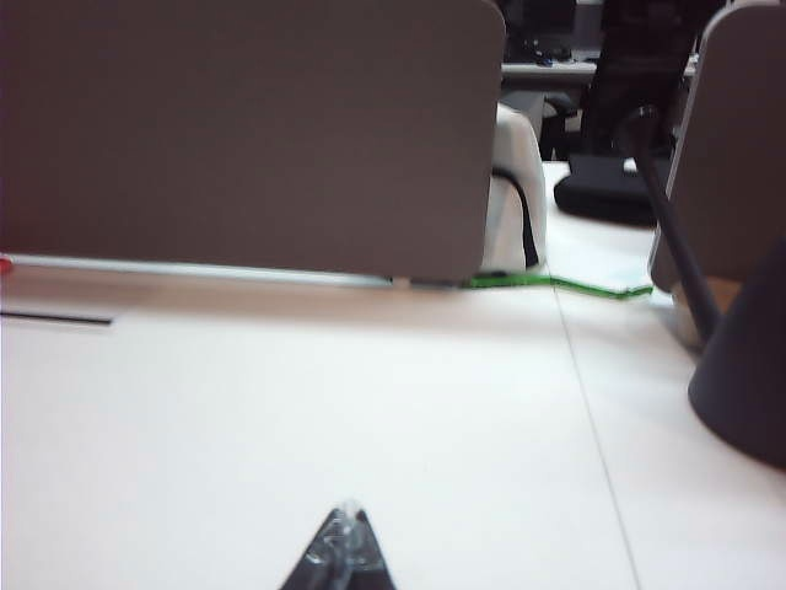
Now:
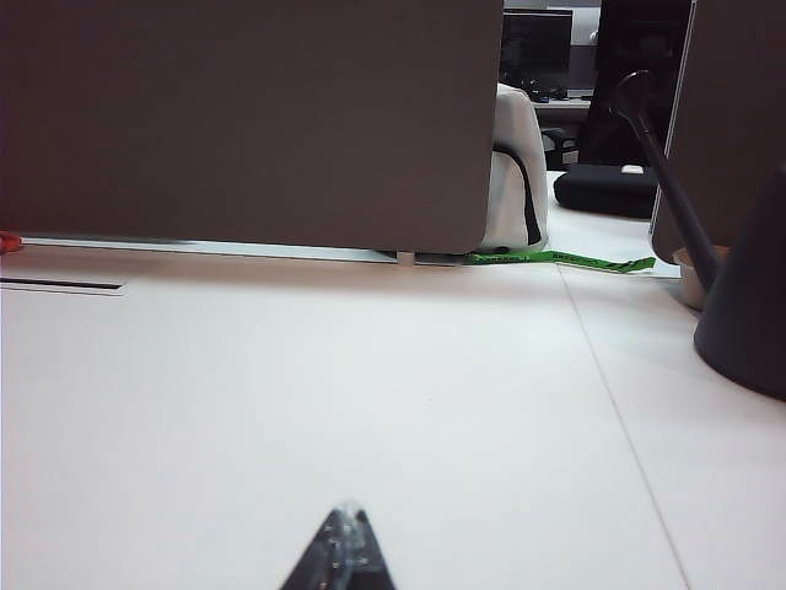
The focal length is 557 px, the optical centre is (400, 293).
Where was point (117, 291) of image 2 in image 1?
[109, 326]
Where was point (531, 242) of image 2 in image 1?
[528, 265]
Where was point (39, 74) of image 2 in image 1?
[22, 98]
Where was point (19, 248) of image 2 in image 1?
[8, 271]
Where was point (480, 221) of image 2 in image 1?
[478, 253]
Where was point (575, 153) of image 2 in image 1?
[578, 118]
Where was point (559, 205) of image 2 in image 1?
[559, 210]
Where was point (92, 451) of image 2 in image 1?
[92, 537]
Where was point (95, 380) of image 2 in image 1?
[91, 444]
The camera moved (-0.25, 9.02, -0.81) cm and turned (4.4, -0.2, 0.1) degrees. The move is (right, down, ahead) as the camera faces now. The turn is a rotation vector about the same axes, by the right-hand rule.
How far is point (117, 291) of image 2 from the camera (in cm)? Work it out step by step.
In image 1: (109, 326)
Lens distortion: small
Without the rotation = (109, 326) rotated by (-4.4, 0.2, -0.1) degrees = (109, 370)
Shift in y = 370 − 291 = 79 px
Pixels from centre = 370 − 293 = 77 px
Depth = (focal length × move down − pixels from centre × move ahead) / shift = (557 × 9.02 − 77 × (-0.81)) / 79 = (5024.14 − (-62.37)) / 79 = 5086.51 / 79 = 64.4 cm
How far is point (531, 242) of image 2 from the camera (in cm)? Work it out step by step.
In image 1: (528, 265)
Lens distortion: small
Without the rotation = (528, 265) rotated by (-4.4, 0.2, -0.1) degrees = (530, 308)
Shift in y = 308 − 242 = 66 px
Pixels from centre = 308 − 293 = 15 px
Depth = (focal length × move down − pixels from centre × move ahead) / shift = (557 × 9.02 − 15 × (-0.81)) / 66 = (5024.14 − (-12.15)) / 66 = 5036.29 / 66 = 76.3 cm
